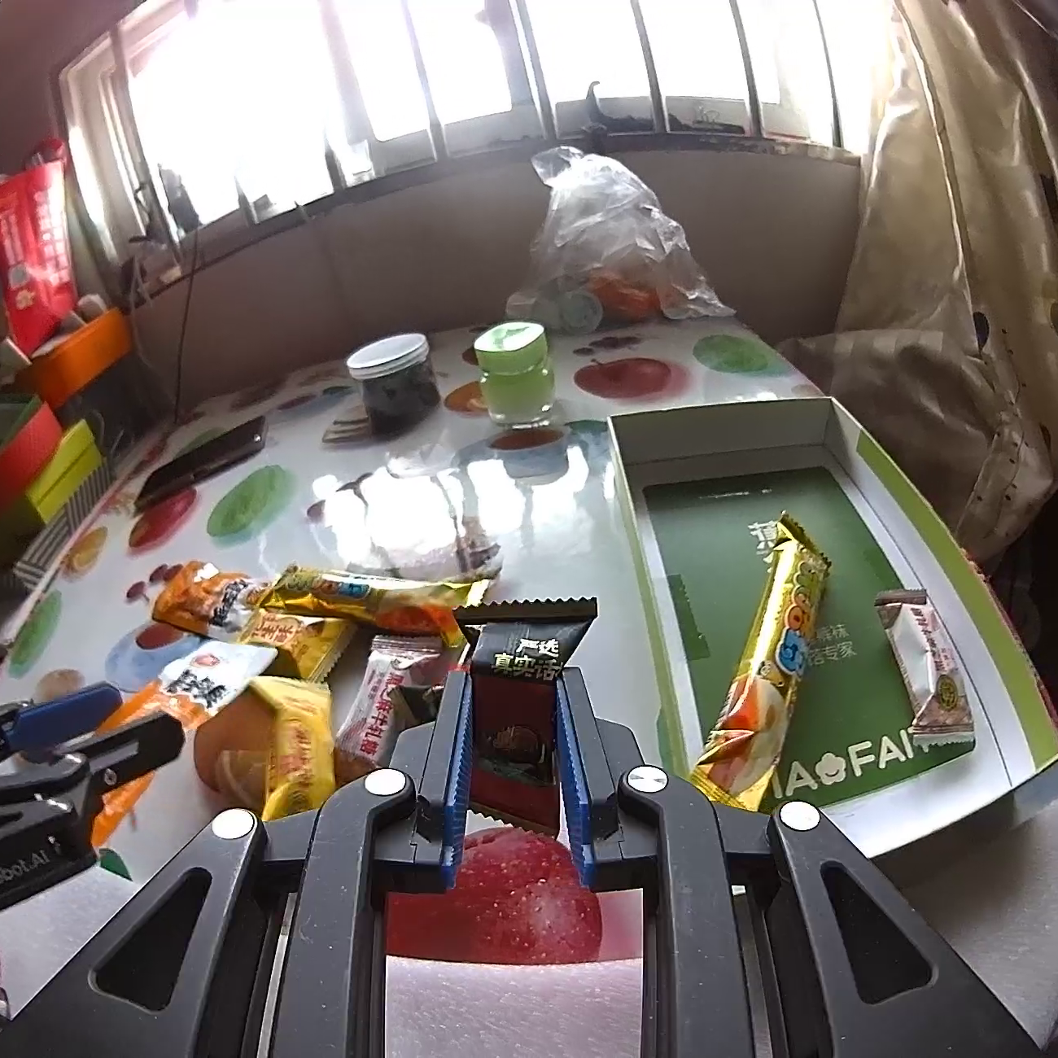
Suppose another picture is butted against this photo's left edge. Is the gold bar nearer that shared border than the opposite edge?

No

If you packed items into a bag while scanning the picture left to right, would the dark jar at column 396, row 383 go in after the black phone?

Yes

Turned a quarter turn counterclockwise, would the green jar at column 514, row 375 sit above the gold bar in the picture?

No

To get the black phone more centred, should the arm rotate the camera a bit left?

Yes

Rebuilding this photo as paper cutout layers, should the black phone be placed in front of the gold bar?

No

